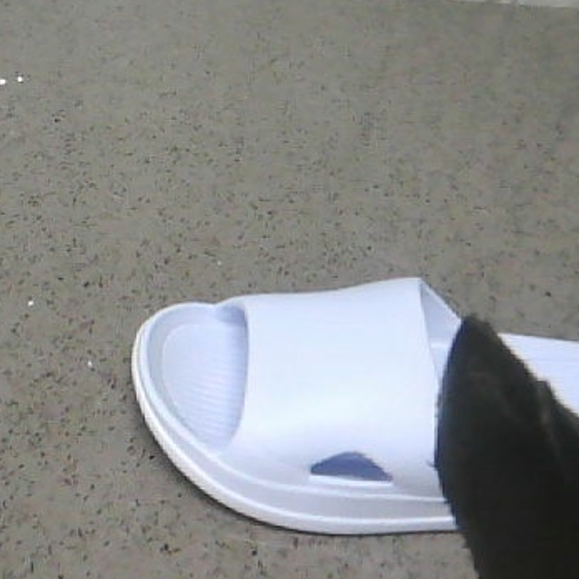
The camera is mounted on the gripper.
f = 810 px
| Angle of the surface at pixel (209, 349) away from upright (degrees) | 88° |
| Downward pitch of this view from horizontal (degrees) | 44° |
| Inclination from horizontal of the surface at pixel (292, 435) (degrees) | 37° |
